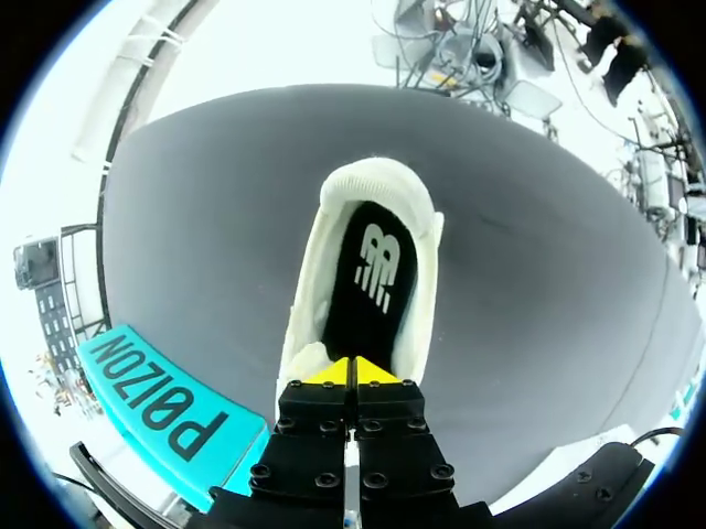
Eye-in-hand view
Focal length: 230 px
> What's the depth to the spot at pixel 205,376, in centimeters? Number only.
27
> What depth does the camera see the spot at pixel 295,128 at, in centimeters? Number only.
20
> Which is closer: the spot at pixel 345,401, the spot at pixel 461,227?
spot at pixel 345,401
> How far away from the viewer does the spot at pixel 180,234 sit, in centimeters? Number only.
24
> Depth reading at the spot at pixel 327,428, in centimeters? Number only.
6
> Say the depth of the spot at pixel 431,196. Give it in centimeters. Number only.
19
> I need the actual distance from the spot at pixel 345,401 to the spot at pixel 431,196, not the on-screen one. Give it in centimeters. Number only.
17
